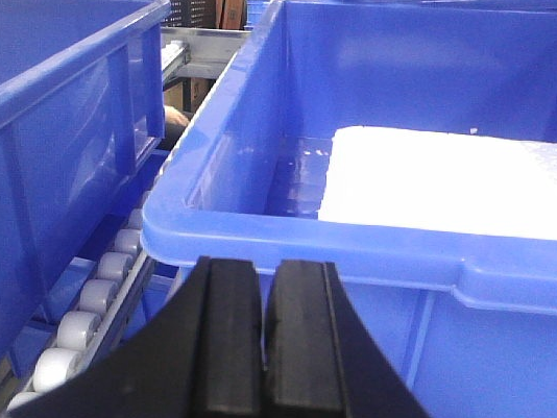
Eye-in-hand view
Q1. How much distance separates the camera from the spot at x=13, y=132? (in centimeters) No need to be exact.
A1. 30

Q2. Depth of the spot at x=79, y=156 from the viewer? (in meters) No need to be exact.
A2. 0.41

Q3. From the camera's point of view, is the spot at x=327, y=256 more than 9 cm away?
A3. Yes.

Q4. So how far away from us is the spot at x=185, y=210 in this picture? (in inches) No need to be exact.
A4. 7

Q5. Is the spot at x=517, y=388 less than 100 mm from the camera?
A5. No.

